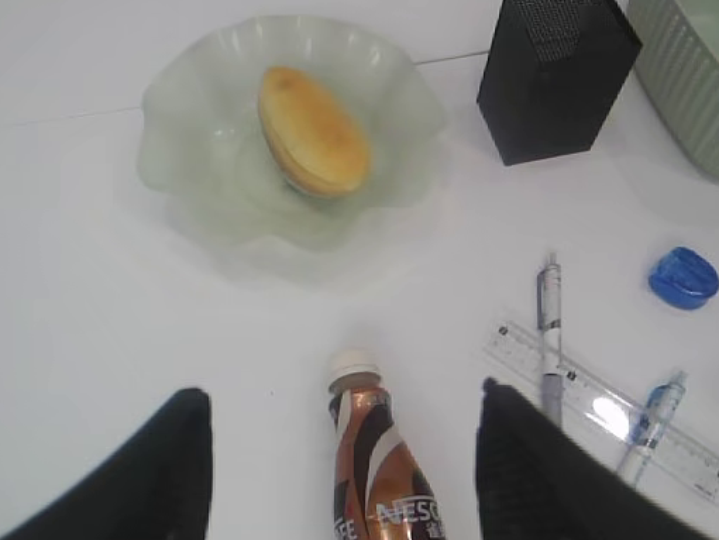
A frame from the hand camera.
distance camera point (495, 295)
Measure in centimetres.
48.9 cm
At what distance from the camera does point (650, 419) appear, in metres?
0.444 m
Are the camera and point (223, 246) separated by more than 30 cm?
yes
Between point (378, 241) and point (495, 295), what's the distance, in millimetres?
91 mm
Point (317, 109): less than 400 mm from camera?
no
